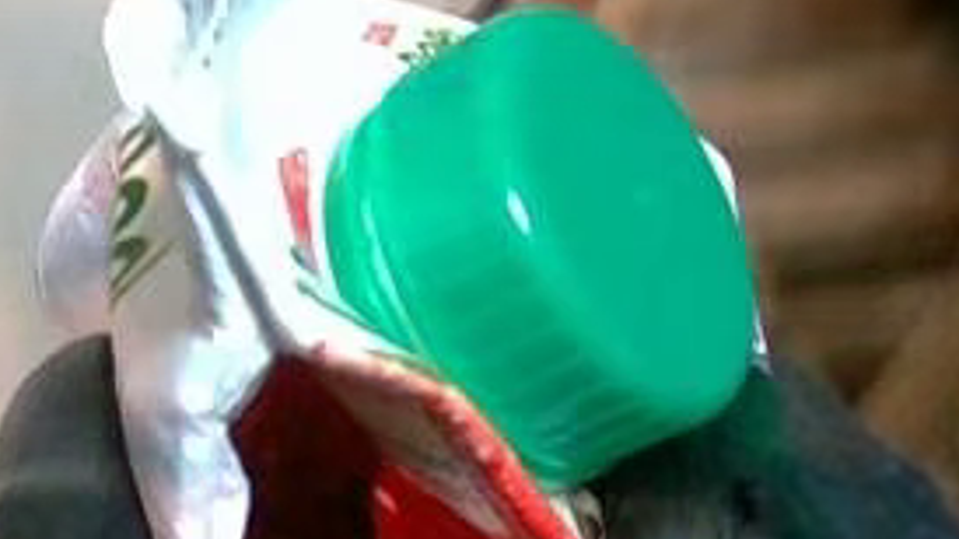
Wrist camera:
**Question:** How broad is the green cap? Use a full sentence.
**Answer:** From the image, the width of the green cap is estimated at 25 mm.

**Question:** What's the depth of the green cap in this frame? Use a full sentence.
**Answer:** The scene depth at the green cap is 70 mm.

